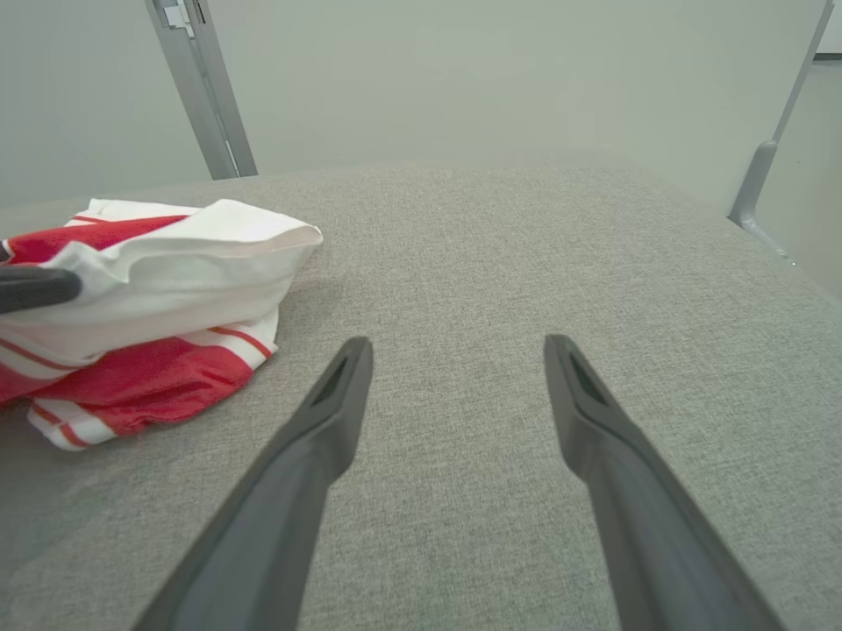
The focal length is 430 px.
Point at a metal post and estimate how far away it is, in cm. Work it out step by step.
Pixel: (203, 88)
Opposite edges: (180, 95), (228, 78)
Size in the image = sqrt((228 - 180)^2 + (95 - 78)^2) = 51 px
Actual size: about 7.3 cm
Distance from the camera = focal length * actual size / size in the image = 430 * 7.3 / 51 = 61.5 cm
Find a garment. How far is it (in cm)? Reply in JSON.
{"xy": [171, 253], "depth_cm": 17.1}
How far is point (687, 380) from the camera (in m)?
0.21
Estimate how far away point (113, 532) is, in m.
0.16
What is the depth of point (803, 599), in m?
0.14
